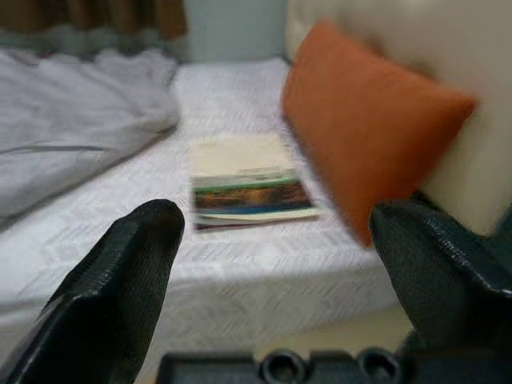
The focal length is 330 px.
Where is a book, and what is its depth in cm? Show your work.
Location: (246, 183)
Edges: (192, 185), (297, 175)
Size in the image = sqrt((297 - 192)^2 + (185 - 175)^2) = 105 px
Actual size: about 19.7 cm
Depth = focal length * actual size / size in the image = 330 * 19.7 / 105 = 61.9 cm
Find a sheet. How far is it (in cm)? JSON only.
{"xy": [250, 286], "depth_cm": 47.3}
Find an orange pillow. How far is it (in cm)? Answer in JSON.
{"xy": [374, 123], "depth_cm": 46.7}
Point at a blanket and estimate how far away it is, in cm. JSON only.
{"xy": [68, 108], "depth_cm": 79.6}
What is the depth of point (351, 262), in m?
0.496
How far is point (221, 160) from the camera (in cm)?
66.0
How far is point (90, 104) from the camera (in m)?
0.809
